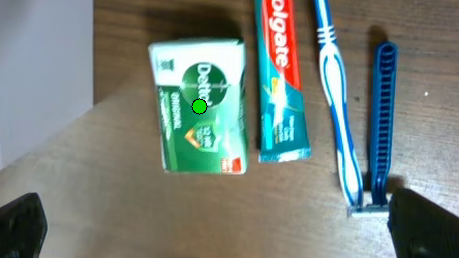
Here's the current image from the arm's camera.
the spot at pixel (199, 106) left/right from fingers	left: 4 millimeters
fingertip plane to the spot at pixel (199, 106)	107 millimeters
